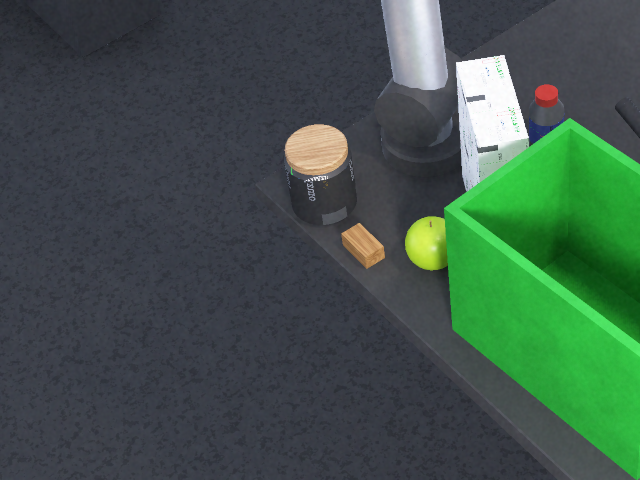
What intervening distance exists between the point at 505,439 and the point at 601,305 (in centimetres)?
71.4

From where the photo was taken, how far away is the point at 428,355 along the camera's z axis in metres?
1.881

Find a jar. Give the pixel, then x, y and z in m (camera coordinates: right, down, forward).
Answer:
(320, 174), at (0.001, -0.083, 1.940)

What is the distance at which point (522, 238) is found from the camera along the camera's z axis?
1843mm

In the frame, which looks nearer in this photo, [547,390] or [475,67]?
[547,390]

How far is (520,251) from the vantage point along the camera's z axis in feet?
6.092

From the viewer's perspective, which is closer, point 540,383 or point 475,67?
point 540,383

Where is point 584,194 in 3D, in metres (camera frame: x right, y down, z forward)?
(0.316, -0.054, 1.830)

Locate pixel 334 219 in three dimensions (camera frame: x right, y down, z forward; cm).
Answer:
(1.9, -2.7, 200.1)

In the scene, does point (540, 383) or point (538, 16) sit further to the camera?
point (538, 16)

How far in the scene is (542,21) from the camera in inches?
87.90

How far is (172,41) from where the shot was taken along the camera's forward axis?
3.304 m

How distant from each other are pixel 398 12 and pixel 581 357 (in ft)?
1.639

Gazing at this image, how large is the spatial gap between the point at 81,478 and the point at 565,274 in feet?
3.408

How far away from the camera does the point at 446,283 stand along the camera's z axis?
75.82 inches

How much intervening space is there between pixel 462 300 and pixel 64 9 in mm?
1671

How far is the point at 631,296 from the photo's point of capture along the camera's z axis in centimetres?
187.5

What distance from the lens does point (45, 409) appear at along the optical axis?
2.685m
